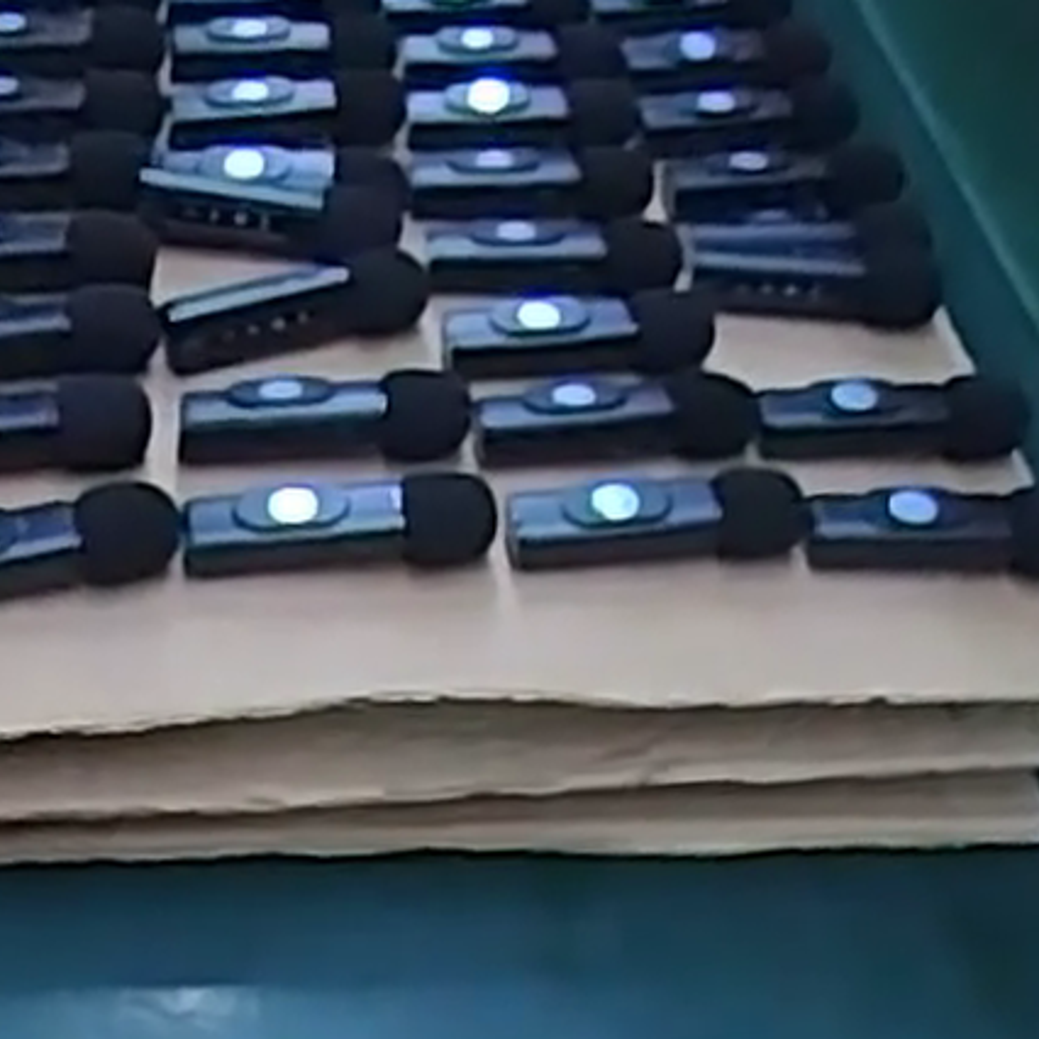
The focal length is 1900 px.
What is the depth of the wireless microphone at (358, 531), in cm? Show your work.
Edge pixels: (183, 531), (496, 517)
Real span across the view ≈ 6.5 cm
Apparent span = sqrt((496 - 183)^2 + (531 - 517)^2) = 313 px
Depth = focal length * real span / apparent span = 1900 * 6.5 / 313 = 39.5 cm
